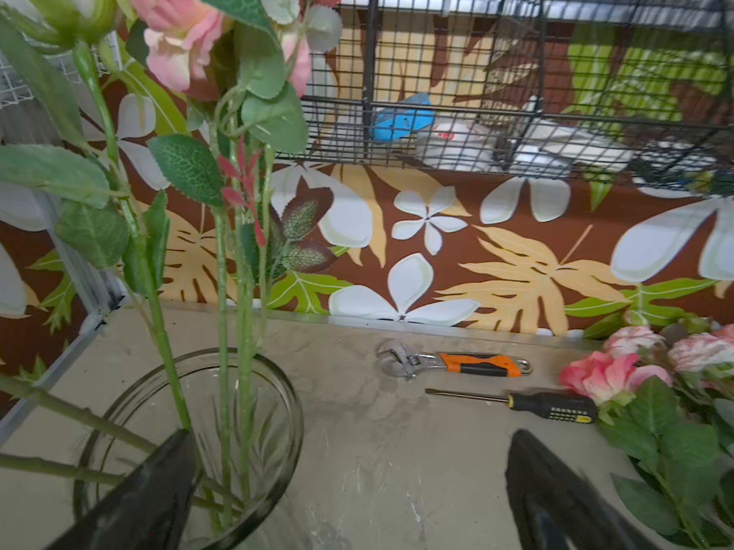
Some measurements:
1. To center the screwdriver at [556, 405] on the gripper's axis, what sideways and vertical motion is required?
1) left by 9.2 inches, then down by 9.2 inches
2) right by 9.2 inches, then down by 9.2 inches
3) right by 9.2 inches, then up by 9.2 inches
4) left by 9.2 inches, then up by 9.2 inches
2
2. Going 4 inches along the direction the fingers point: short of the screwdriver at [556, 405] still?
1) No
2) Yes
2
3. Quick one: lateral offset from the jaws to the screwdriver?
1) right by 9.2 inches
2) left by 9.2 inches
1
